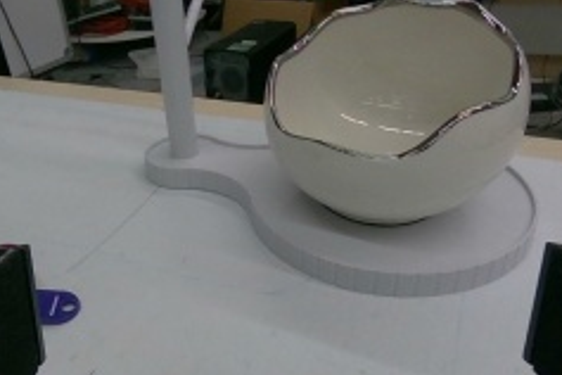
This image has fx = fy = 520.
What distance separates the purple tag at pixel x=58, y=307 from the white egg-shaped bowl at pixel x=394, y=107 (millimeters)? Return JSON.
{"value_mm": 228}
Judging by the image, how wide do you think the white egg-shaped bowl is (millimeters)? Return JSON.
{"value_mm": 124}
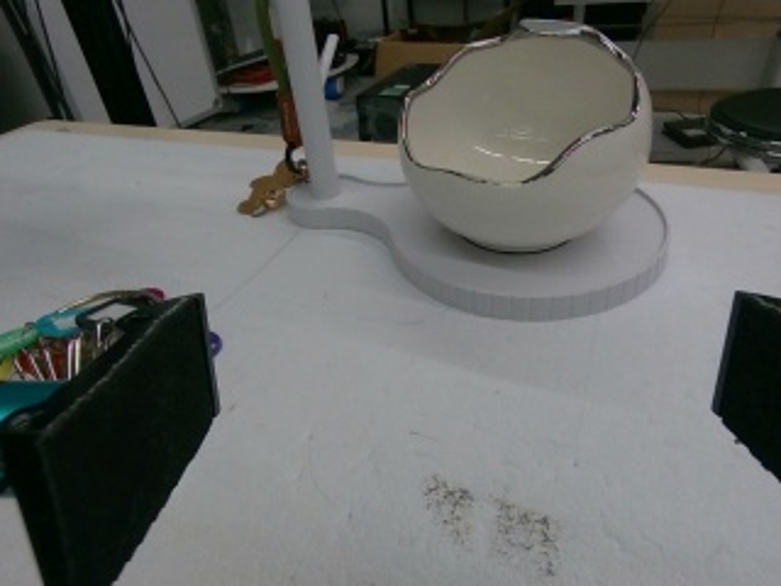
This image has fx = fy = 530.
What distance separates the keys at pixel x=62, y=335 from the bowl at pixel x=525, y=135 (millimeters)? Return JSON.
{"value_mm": 281}
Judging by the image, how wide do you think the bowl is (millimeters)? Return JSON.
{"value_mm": 127}
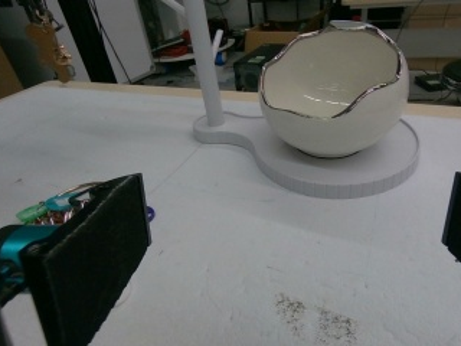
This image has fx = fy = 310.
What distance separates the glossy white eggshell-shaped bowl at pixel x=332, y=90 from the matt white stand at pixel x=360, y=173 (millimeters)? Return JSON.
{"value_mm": 106}
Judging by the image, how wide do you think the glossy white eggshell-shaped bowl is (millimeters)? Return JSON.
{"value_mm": 124}
